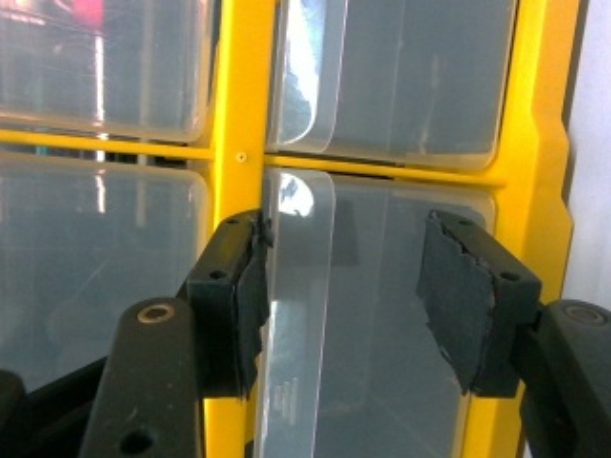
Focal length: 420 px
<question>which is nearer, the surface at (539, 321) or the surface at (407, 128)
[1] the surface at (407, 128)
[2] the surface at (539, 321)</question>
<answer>2</answer>
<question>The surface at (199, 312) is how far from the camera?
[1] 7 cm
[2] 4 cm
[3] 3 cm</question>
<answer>1</answer>
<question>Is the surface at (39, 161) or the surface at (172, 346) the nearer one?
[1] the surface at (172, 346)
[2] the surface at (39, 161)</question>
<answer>1</answer>
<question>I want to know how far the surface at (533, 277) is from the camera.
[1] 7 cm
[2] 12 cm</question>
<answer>1</answer>
